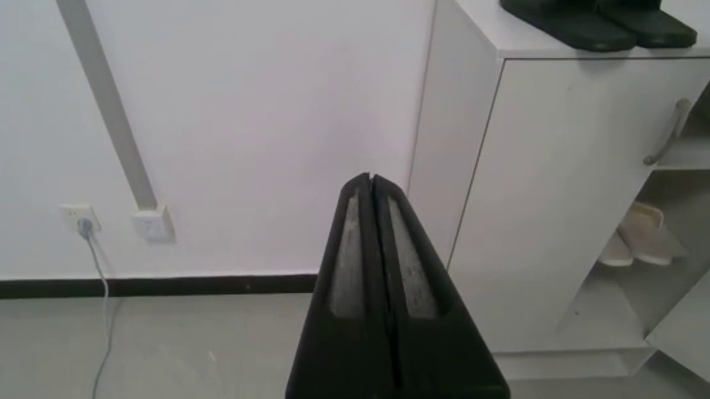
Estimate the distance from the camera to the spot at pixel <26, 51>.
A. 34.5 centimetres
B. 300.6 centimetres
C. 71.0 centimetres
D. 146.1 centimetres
C
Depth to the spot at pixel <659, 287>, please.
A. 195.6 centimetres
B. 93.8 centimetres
B
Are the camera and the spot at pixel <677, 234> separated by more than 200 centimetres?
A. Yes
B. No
B
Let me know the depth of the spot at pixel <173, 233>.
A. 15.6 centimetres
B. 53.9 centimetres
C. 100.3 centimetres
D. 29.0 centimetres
C
